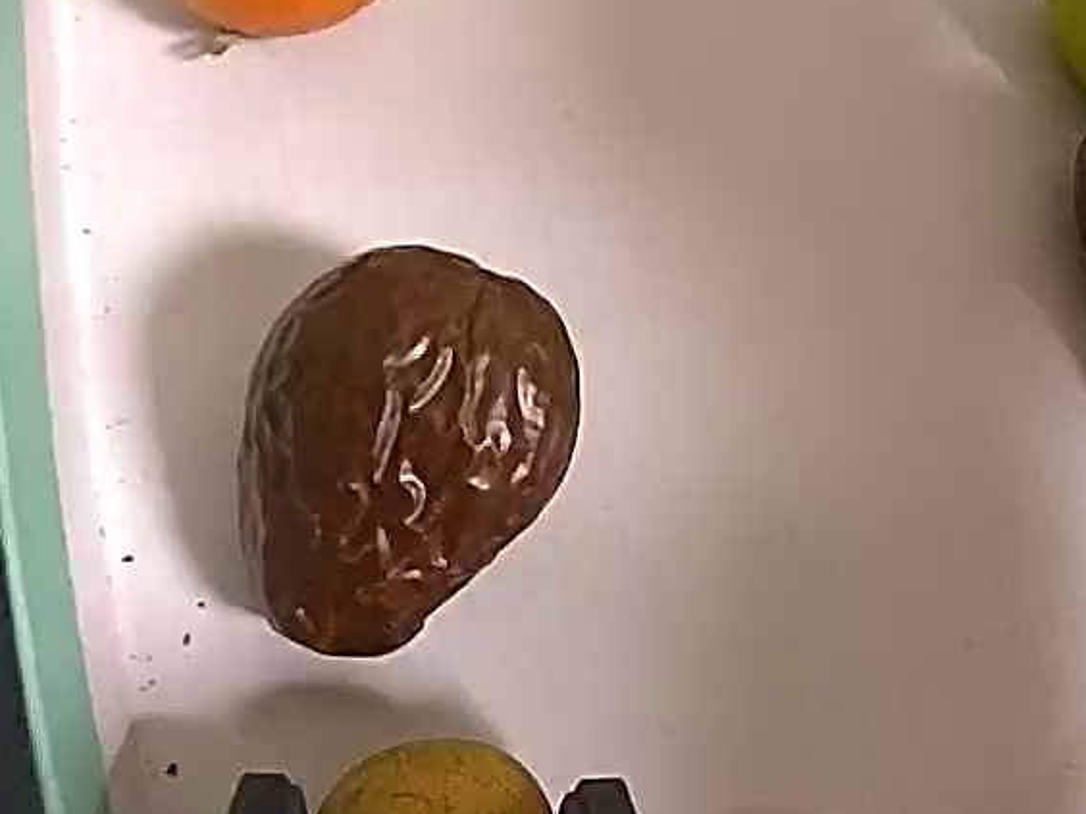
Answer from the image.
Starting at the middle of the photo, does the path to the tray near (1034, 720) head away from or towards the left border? away from
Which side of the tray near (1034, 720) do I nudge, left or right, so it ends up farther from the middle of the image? left
